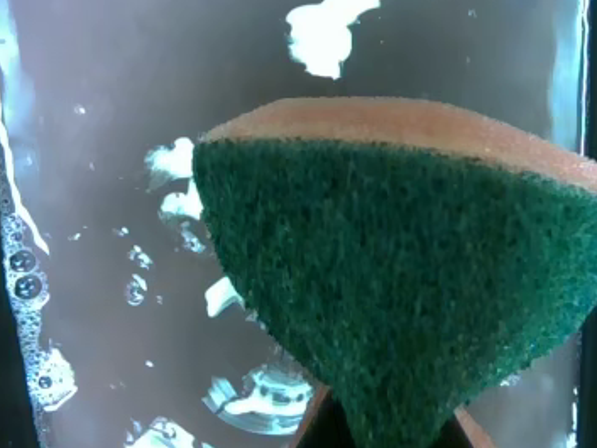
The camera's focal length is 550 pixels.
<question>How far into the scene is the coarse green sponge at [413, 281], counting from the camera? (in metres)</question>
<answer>~0.065 metres</answer>
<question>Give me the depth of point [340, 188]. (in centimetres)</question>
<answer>~6.4 centimetres</answer>
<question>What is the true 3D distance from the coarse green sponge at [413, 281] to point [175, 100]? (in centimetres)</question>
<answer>~11.4 centimetres</answer>
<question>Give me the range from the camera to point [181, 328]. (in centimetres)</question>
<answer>~17.5 centimetres</answer>
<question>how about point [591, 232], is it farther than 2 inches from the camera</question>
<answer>yes</answer>
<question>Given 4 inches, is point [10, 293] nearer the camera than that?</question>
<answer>no</answer>
